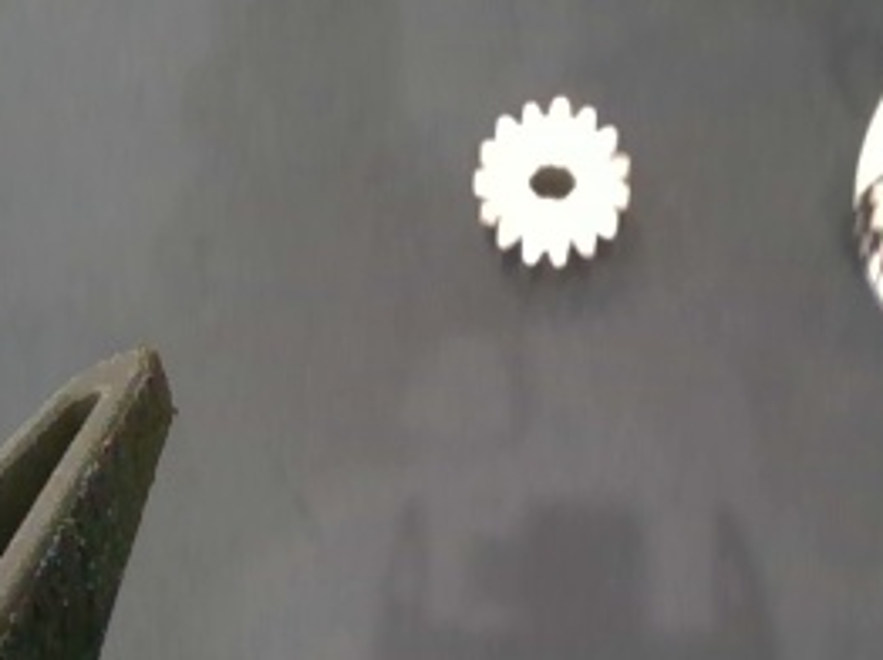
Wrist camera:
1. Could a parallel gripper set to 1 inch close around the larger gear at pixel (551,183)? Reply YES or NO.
NO
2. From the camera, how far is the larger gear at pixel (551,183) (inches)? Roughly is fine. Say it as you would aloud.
fifteen inches
